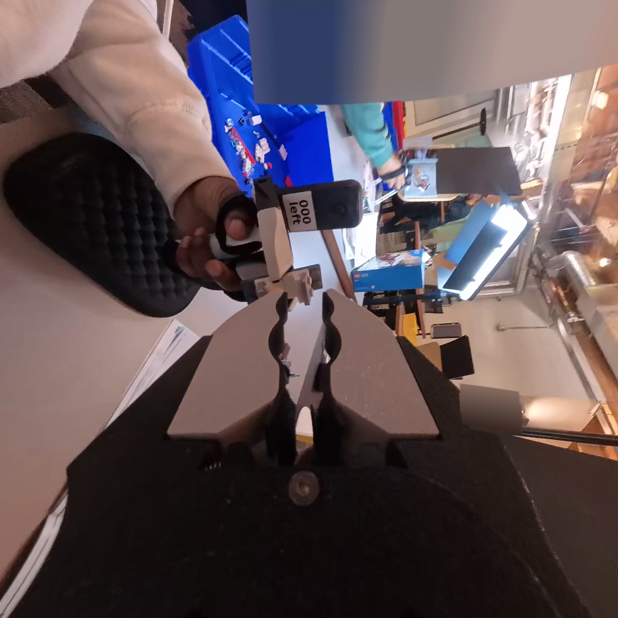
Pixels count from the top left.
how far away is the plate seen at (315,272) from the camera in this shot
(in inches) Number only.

6.0

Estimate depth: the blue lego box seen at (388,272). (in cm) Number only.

83.0

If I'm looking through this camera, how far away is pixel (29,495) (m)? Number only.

0.202

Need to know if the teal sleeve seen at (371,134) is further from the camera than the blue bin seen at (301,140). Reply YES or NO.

YES

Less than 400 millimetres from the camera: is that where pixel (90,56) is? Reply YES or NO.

YES

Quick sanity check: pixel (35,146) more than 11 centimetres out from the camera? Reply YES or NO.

YES

